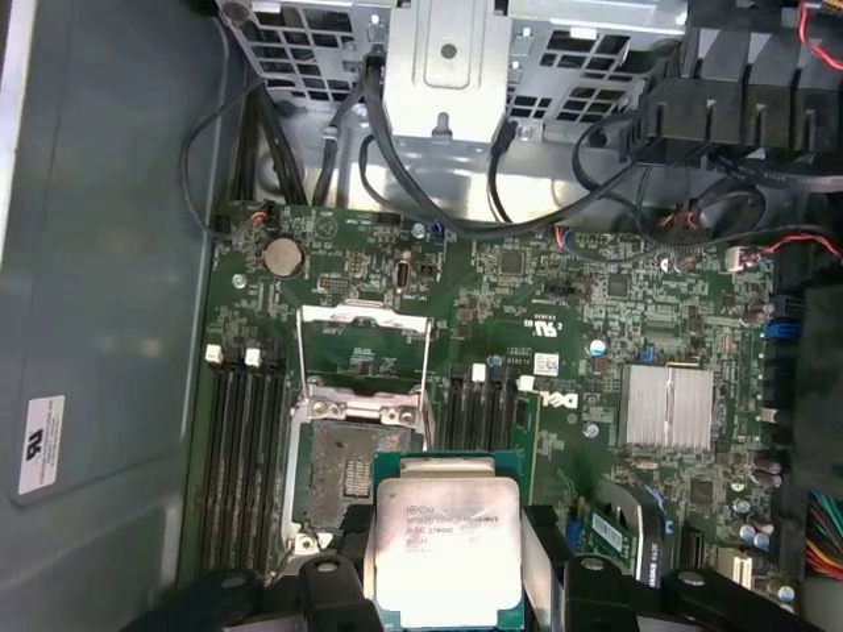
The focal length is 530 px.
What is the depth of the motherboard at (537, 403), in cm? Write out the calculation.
Actual span: about 30.2 cm
Edge pixels: (198, 390), (764, 412)
Span in pixels = sqrt((764 - 198)^2 + (412 - 390)^2) = 566 px
Depth = focal length * actual span / span in pixels = 530 * 30.2 / 566 = 28.3 cm
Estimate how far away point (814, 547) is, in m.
0.255
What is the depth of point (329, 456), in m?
0.274
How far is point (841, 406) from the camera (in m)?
0.225
